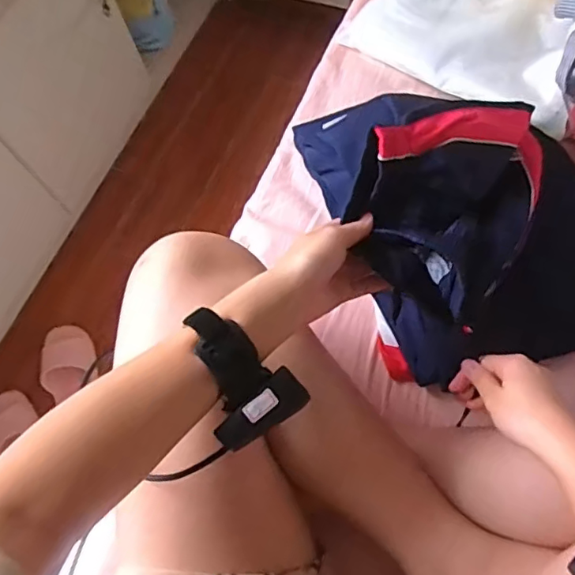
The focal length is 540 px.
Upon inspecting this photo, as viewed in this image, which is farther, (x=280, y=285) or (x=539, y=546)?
(x=539, y=546)

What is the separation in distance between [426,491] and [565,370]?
0.213 metres

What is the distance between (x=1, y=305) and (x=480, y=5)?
1072mm

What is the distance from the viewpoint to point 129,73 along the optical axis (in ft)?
4.007

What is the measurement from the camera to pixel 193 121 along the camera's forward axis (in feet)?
4.490

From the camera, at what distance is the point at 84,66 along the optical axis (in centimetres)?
110.1

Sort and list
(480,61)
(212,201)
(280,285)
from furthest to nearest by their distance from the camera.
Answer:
(212,201)
(480,61)
(280,285)

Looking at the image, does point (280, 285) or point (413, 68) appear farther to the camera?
point (413, 68)

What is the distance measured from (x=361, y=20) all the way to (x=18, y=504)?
0.719 metres

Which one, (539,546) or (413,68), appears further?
(413,68)

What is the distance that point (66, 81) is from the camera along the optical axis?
3.554ft

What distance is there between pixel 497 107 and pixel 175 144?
0.985 metres

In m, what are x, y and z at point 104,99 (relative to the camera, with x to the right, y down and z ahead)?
(-0.399, -0.413, 1.196)

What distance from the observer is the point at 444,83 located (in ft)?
2.261

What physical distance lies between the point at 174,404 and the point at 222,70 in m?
1.180

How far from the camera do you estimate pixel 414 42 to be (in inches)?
28.87

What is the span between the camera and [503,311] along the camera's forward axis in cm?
49.4

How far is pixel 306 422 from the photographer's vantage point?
18.43 inches

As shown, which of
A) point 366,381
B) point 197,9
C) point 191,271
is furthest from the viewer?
point 197,9

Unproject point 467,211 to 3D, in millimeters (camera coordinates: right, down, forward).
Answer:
(161, -68, 474)

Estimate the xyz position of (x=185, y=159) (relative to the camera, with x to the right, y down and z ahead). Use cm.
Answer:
(-25.0, -31.4, 133.7)

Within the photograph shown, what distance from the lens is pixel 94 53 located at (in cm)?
110.5

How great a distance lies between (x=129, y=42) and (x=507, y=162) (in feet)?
3.086
